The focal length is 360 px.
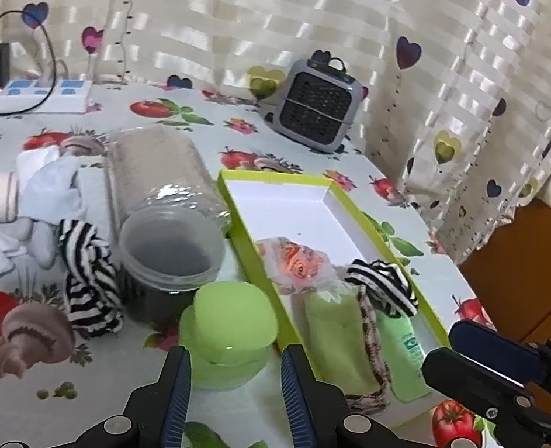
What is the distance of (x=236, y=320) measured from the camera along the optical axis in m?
0.20

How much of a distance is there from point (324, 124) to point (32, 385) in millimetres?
513

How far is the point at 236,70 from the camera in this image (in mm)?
611

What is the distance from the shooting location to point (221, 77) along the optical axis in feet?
2.01

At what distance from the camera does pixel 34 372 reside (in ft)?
0.57

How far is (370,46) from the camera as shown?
0.64 metres

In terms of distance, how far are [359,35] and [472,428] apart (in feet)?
2.14

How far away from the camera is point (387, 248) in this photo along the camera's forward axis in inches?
14.32

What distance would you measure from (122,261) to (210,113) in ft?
1.36

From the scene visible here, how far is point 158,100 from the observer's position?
0.55m

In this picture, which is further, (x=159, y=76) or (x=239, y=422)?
(x=159, y=76)

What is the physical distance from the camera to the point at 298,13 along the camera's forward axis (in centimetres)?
56.1

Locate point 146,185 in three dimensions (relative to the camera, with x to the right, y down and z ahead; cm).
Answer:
(-9.8, -3.1, 26.2)

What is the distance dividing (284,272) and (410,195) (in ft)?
2.30

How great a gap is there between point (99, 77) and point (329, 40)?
0.42 meters

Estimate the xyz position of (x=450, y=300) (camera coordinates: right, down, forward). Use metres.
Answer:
(0.217, 0.087, 0.399)

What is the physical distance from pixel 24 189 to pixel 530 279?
3.790 feet

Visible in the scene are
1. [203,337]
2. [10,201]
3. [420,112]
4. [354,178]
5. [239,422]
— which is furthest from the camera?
[420,112]

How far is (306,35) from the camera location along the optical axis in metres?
0.59

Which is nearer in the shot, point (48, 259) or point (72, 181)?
point (48, 259)

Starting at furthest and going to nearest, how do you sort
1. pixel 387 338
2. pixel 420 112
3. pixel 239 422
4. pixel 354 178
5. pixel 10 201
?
pixel 420 112, pixel 354 178, pixel 387 338, pixel 10 201, pixel 239 422

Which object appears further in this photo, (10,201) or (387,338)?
(387,338)

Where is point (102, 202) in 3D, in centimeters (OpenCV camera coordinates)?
(-16.3, -2.3, 31.4)
